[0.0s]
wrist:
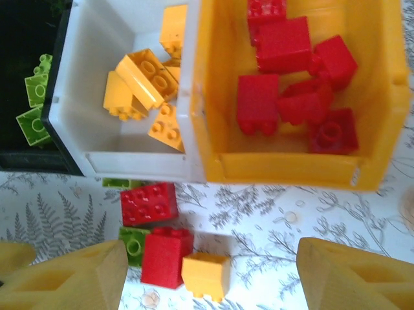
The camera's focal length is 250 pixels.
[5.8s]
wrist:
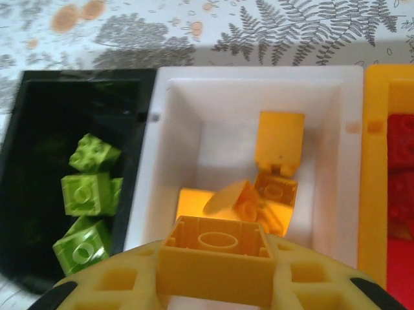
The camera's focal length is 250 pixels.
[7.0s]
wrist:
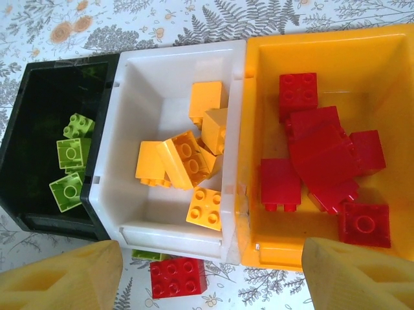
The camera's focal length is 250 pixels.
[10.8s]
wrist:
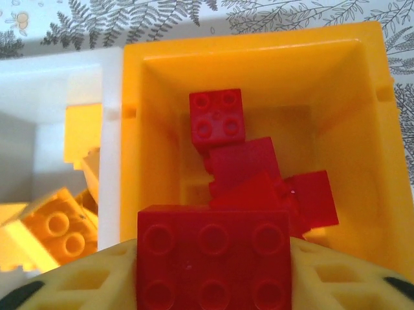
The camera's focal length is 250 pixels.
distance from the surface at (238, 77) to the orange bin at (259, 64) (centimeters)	1.5
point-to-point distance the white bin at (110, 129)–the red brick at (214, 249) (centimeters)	7.7
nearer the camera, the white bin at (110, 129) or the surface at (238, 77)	white bin at (110, 129)
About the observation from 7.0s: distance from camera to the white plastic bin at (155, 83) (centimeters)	27.0
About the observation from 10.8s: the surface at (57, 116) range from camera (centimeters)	18.8
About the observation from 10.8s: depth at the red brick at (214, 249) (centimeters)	6.9
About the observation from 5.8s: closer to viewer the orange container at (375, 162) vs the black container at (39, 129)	orange container
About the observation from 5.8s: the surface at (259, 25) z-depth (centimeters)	24.1
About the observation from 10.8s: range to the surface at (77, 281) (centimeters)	6.5
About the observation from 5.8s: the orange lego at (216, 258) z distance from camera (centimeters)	6.5
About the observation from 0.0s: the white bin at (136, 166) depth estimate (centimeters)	21.5
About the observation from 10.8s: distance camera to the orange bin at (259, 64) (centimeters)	12.6
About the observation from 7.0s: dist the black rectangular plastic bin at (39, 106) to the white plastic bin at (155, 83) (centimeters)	13.5
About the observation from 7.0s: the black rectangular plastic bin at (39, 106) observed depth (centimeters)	27.9
